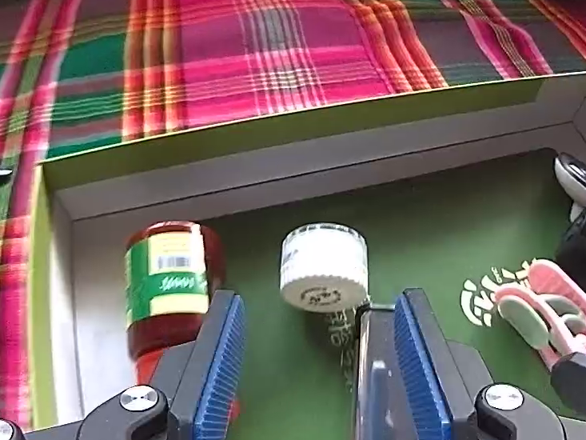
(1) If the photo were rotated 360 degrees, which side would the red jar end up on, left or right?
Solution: left
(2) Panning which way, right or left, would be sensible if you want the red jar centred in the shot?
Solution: left
